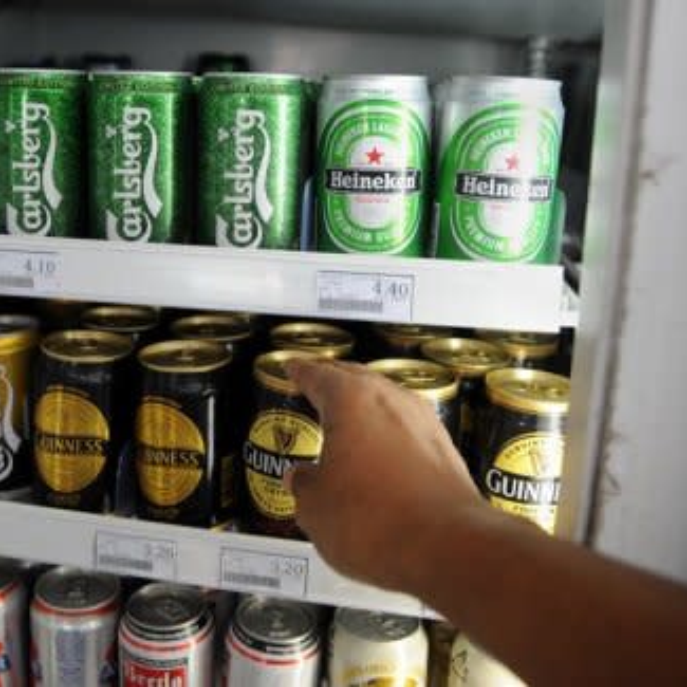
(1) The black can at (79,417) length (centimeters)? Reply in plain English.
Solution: close to 11.9 cm
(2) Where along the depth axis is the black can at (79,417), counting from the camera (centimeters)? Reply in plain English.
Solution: About 94.6 cm.
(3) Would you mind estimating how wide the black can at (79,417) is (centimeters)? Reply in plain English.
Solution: 6.1 cm
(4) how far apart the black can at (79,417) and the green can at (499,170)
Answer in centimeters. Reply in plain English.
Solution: Somewhere around 31.7 cm.
